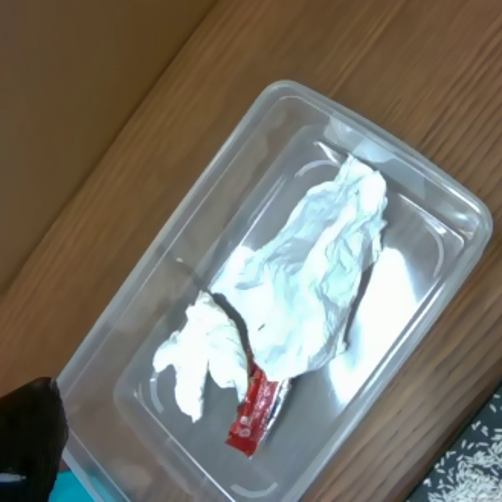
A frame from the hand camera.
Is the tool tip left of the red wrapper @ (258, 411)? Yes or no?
No
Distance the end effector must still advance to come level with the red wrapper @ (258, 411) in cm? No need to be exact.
22 centimeters
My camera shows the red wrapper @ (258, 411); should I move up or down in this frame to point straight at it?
Down
